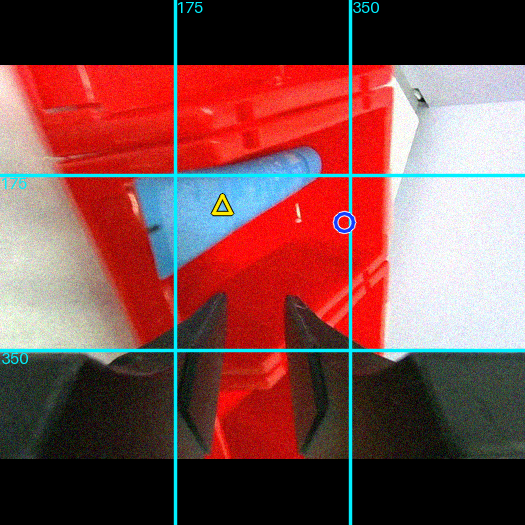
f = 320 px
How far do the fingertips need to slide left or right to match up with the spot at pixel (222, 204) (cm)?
1.7 cm to the left.
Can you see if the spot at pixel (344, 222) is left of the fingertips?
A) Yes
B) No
B
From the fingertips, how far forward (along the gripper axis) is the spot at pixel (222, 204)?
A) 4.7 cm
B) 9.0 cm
A
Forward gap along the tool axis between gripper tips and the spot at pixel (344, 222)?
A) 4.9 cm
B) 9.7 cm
B
